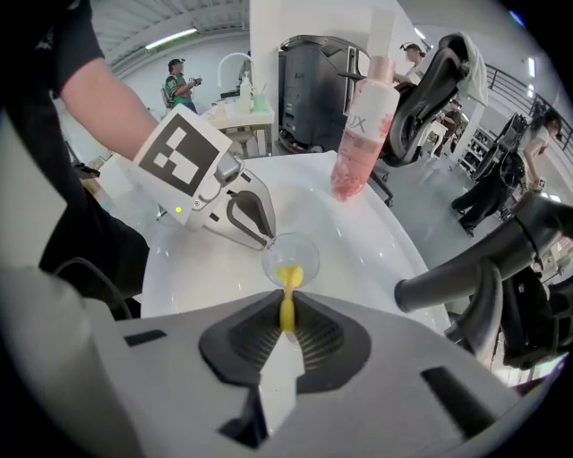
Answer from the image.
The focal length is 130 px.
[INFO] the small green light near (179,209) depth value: 10 cm
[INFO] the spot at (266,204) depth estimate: 19 cm
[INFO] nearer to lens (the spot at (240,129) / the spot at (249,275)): the spot at (249,275)
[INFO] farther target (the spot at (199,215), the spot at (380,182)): the spot at (380,182)
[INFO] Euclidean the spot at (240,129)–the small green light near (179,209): 69 cm
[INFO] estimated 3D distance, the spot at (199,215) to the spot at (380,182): 119 cm
